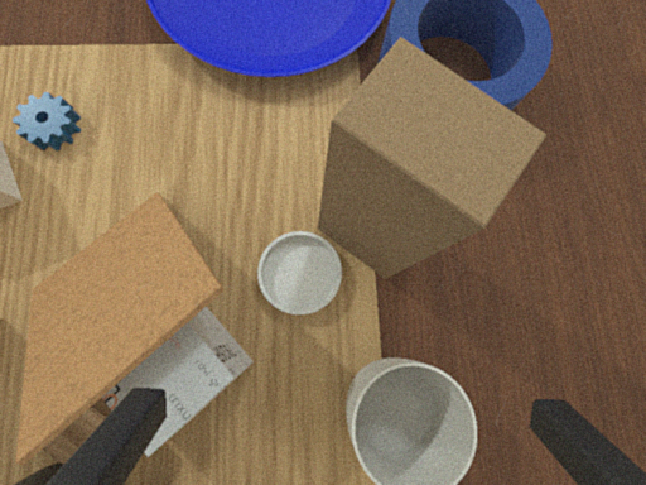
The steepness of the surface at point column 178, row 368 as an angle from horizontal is 0°.
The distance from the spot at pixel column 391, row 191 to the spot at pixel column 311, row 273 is 136 mm.
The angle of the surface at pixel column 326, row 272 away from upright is 90°.
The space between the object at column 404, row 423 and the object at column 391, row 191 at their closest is 51 mm.
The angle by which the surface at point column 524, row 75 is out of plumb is 90°.
